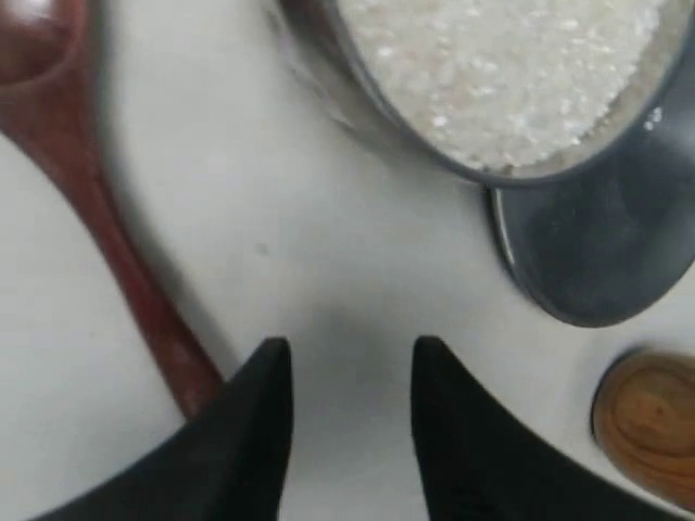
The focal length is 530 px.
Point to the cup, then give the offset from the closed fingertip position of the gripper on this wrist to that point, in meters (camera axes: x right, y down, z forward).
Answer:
(648, 424), offset (0.146, 0.060, 0.144)

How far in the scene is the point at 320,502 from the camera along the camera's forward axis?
19.4 centimetres

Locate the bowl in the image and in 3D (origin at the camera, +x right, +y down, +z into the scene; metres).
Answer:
(358, 91), at (0.002, -0.026, 0.097)

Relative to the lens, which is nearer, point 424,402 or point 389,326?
point 424,402

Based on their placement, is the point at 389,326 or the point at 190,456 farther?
the point at 389,326

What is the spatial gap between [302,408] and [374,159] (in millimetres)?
87

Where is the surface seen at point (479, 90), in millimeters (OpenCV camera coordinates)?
(30, -32, 119)

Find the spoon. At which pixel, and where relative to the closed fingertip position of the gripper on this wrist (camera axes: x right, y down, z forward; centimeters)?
[103, 207], offset (-5.9, -3.9, 0.8)

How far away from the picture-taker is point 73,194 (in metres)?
0.125

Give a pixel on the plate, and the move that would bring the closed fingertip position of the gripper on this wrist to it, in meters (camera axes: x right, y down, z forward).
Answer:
[608, 250], offset (0.128, -0.025, 0.146)

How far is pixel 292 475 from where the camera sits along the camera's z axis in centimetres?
18.4

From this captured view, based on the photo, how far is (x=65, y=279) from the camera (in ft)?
0.430

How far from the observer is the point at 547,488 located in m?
0.064

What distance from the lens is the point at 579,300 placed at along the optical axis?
25.3 cm

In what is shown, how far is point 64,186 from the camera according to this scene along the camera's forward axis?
12.4 centimetres

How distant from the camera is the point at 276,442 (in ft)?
0.320

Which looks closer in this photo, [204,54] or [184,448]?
[184,448]

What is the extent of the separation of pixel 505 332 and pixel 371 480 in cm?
8.6

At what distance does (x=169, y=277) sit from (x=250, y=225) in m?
0.027

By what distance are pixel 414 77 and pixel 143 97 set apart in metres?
0.070

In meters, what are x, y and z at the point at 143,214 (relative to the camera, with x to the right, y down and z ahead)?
(-0.052, -0.006, 0.138)
